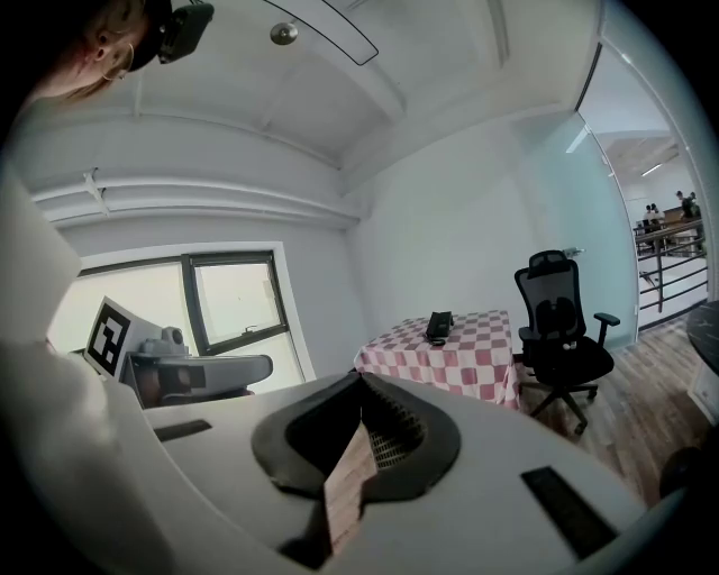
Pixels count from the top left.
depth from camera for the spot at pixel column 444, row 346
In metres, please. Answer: 0.743 metres.
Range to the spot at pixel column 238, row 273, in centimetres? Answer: It's roughly 154.2 centimetres from the lens.
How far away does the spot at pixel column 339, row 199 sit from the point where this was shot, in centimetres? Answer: Roughly 237.8 centimetres from the viewpoint.
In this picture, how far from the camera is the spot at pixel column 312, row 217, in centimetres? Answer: 178.4 centimetres.
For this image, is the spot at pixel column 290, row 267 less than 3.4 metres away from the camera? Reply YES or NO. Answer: YES
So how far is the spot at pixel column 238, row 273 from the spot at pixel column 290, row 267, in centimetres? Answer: approx 55.8 centimetres
